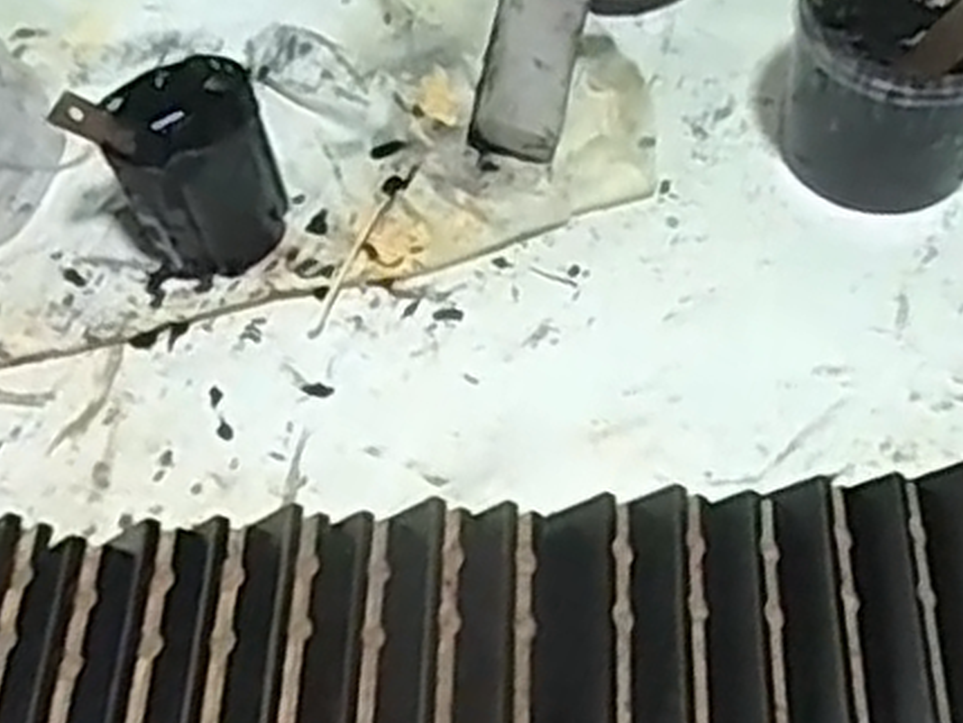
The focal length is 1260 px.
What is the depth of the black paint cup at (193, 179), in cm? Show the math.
Endpoints: (159, 66), (229, 276)
Actual size ≈ 8.1 cm
Size in pixels = √((229 − 159)² + (276 − 66)²) = 221 px
Depth = focal length × actual size ÷ size in pixels = 1260 × 8.1 ÷ 221 = 46.2 cm
